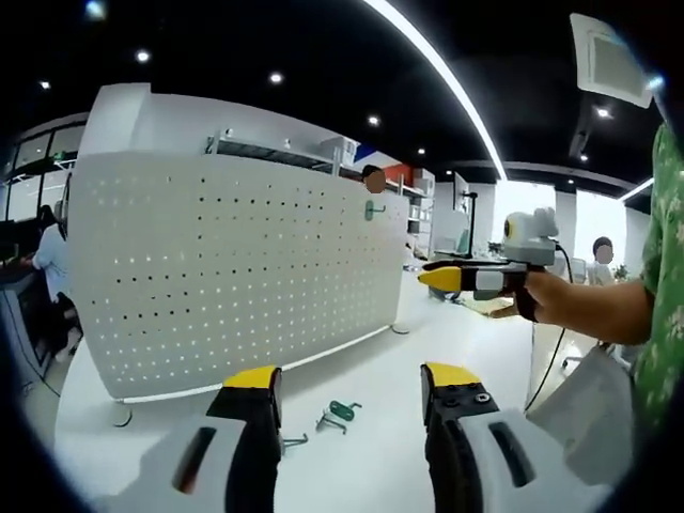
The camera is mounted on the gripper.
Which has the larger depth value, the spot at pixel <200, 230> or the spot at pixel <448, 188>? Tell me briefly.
Farther: the spot at pixel <448, 188>
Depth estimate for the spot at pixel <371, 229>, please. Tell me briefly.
Depth: 0.493 m.
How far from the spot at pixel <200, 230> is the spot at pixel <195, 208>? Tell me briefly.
Approximately 0.030 m.
